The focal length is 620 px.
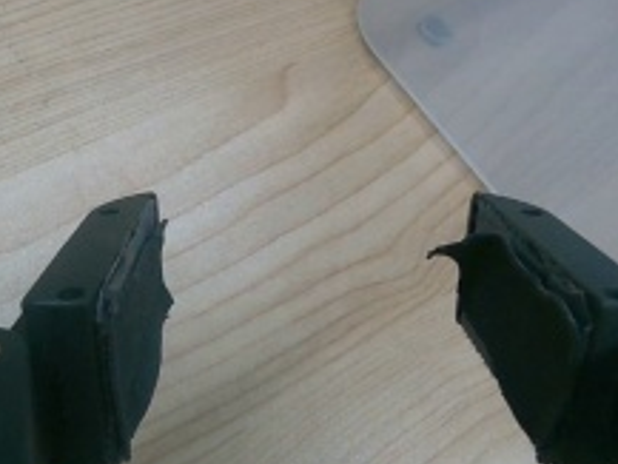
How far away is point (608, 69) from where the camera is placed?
23.3 cm

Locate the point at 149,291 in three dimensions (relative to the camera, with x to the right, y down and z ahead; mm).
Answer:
(-25, 9, 94)

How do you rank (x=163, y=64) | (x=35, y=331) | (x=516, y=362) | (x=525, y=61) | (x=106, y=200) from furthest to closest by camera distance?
(x=525, y=61) → (x=163, y=64) → (x=106, y=200) → (x=516, y=362) → (x=35, y=331)

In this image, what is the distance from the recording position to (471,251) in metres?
0.108

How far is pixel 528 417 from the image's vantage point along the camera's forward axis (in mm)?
90

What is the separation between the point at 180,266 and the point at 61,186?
0.038 metres

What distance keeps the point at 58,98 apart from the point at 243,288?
0.248 feet

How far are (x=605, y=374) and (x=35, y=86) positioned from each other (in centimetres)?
15.7

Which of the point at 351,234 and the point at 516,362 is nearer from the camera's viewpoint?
the point at 516,362

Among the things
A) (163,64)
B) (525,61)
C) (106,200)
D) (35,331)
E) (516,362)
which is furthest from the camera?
(525,61)

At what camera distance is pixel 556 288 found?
0.084 m

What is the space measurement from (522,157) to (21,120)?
15.1cm

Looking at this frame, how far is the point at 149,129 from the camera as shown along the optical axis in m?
0.173

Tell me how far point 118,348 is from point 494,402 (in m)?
0.116

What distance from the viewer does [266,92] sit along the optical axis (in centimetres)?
19.0

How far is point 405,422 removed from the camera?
15.4cm

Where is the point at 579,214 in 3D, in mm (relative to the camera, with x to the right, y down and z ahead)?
(84, -5, 198)

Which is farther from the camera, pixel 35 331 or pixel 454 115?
pixel 454 115

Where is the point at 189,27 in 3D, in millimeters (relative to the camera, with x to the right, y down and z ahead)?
(-38, -64, 193)

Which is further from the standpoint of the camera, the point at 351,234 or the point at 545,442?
the point at 351,234

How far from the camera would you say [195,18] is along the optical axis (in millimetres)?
196

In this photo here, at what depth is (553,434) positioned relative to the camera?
0.276ft

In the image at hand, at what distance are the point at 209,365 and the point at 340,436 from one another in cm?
3.6
